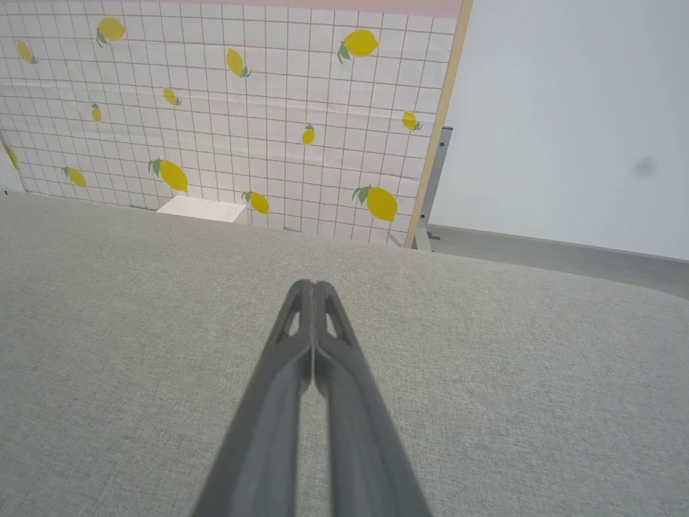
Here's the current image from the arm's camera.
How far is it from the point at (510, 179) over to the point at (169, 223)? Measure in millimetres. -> about 948 mm
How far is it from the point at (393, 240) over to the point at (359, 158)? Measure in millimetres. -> about 243 mm
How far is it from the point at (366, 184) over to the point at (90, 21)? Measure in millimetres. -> about 777 mm
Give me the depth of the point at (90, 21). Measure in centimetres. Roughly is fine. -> about 76 cm
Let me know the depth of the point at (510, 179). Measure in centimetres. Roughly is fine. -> about 106 cm
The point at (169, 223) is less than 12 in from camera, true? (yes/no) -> no
